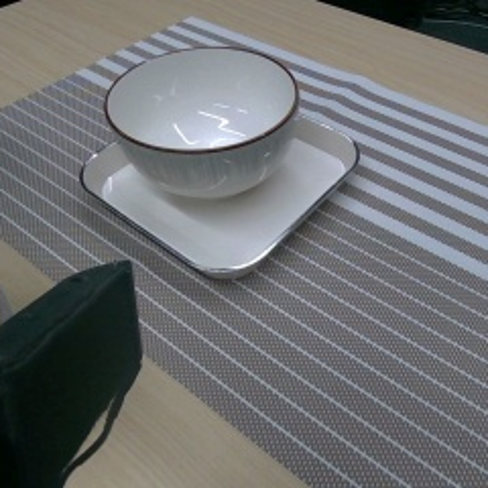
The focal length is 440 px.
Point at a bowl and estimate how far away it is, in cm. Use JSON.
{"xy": [200, 106], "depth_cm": 30.7}
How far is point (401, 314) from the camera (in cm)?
25.0
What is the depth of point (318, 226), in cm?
29.0
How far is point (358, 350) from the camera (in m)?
0.235
